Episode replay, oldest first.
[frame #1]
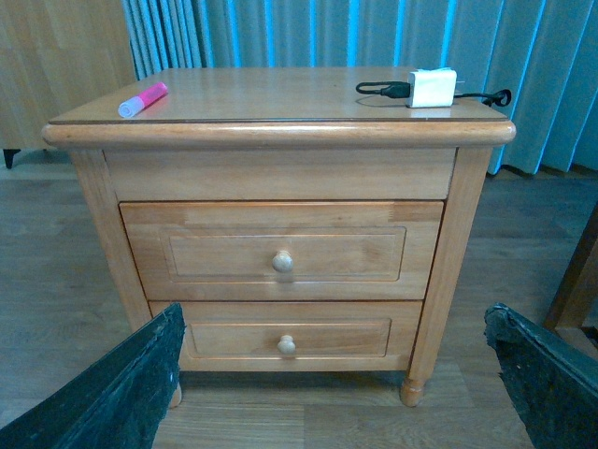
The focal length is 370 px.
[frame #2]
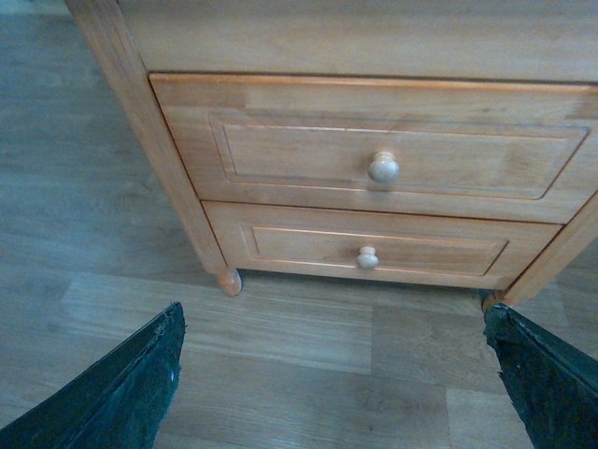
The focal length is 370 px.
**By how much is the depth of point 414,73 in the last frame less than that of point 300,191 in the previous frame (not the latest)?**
165 mm

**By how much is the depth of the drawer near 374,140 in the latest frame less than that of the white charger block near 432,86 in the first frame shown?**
100 mm

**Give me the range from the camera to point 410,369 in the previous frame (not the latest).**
590 mm

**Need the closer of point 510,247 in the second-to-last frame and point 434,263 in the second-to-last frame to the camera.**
point 434,263 in the second-to-last frame

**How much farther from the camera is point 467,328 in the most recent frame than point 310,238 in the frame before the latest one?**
120 mm

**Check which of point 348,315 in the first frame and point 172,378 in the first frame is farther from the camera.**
point 348,315 in the first frame

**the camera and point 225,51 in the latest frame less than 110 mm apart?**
no

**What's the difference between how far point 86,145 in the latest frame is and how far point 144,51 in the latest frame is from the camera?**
638 mm

